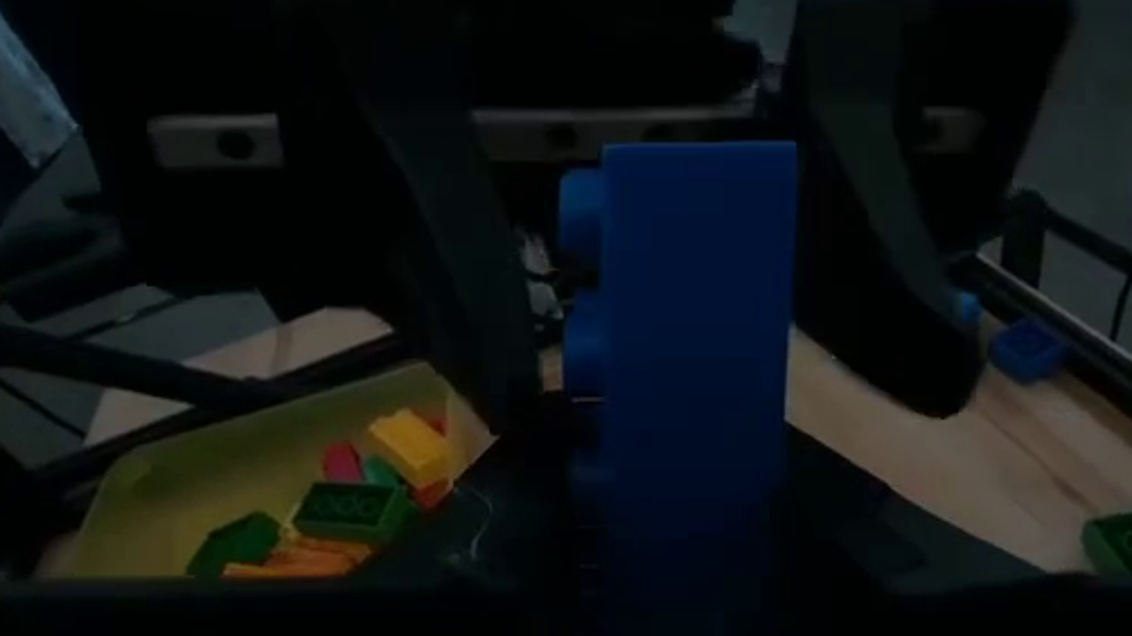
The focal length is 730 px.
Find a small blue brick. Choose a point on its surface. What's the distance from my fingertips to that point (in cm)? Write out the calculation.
Where the fingertips would meet: at (657, 424), depth ≈ 10.9 cm
Small blue brick: at (1027, 350), depth ≈ 46.3 cm
Forward = object depth - fingertip depth = 46.3 - 10.9 = 35.4 cm
Right of the fingertips ≈ 27.0 cm
Down from the fingertips ≈ 1.4 cm
Total distance = √(forward² + right² + down²) = √(35.4² + 27.0² + 1.4²) = 44.5 cm
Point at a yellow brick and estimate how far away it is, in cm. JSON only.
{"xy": [411, 445], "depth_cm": 48.3}
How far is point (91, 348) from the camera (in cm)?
50.9
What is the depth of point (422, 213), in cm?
9.4
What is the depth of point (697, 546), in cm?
7.7
